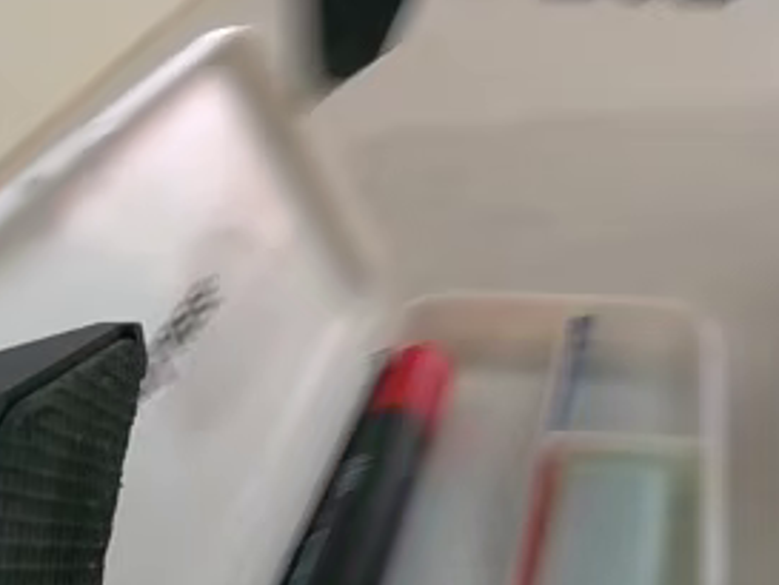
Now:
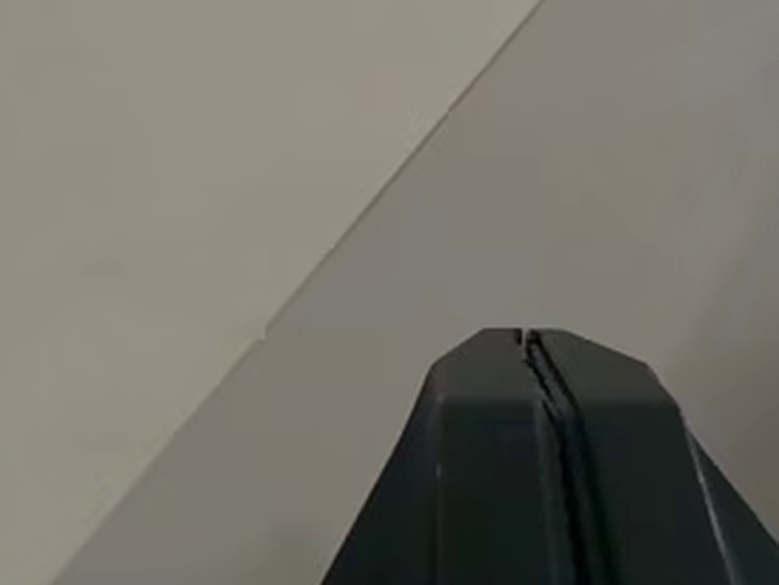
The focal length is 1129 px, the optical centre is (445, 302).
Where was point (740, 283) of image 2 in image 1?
hidden
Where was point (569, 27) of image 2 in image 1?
out of view
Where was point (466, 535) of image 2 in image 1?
on the gripper
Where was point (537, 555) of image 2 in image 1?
on the gripper
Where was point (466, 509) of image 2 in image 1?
on the gripper
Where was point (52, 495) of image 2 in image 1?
out of view
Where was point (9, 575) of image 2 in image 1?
out of view
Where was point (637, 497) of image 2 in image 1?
on the gripper
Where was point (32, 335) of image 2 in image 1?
out of view
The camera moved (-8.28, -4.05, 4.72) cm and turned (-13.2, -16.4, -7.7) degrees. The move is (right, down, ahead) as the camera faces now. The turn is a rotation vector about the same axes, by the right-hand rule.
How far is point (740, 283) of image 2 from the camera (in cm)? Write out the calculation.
Match in image 1: hidden, so can't triangulate
Estimated depth ≈ 26.6 cm
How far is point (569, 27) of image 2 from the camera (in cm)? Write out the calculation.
Match in image 1: out of view, so can't triangulate
Estimated depth ≈ 37.7 cm
